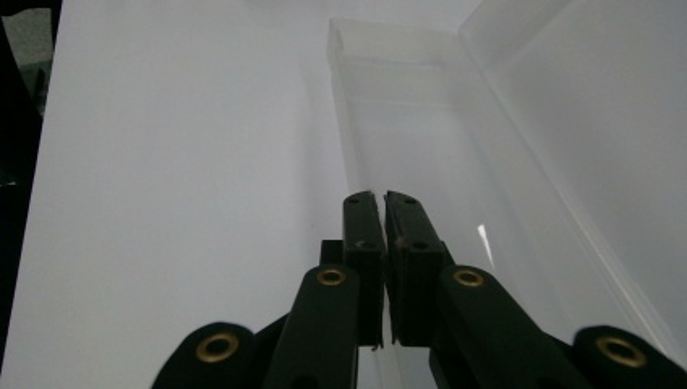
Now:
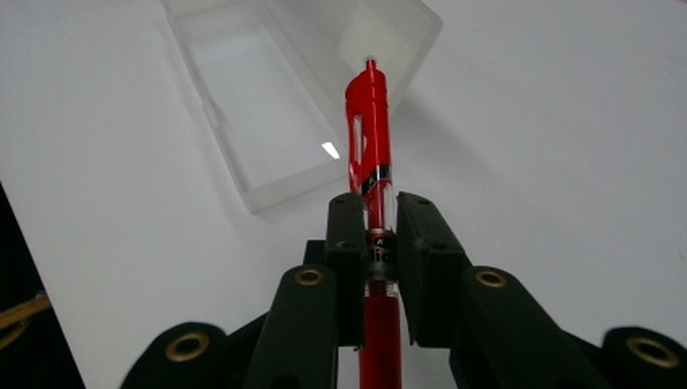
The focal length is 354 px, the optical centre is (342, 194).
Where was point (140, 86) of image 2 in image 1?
[246, 175]
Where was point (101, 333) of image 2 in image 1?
out of view
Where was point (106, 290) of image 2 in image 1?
out of view
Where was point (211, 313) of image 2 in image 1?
out of view
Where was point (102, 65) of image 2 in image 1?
[212, 118]
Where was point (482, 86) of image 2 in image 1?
out of view
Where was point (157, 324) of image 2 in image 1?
out of view
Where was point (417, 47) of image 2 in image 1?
out of view
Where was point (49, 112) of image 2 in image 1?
[121, 178]
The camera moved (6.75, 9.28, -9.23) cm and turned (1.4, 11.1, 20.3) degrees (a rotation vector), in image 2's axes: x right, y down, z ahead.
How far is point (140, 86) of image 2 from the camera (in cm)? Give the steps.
In image 1: (246, 175)
Lens distortion: small
Corrected for the turn = (246, 175) rotated by (-1.4, -11.1, -20.3) degrees = (170, 232)
Parallax in y = 232 − 86 = 146 px
Pixels from centre = 232 − 194 = 38 px
Depth = (focal length × move down − pixels from centre × move ahead) ÷ parallax = (354 × 9.28 − 38 × (-9.23)) ÷ 146 = (3285.12 − (-350.74)) ÷ 146 = 3635.86 ÷ 146 = 24.9 cm
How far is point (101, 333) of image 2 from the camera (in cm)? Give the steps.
In image 1: out of view, so can't triangulate
Depth ≈ 15.9 cm
